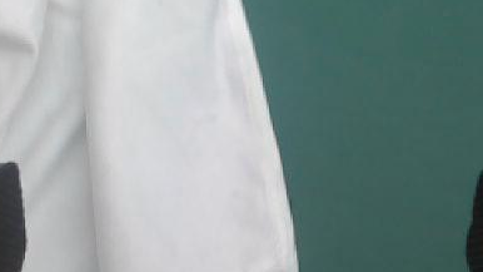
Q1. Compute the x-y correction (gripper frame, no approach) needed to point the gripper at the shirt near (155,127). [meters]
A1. left by 0.048 m / down by 0.084 m

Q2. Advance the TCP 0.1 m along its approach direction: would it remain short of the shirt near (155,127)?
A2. yes

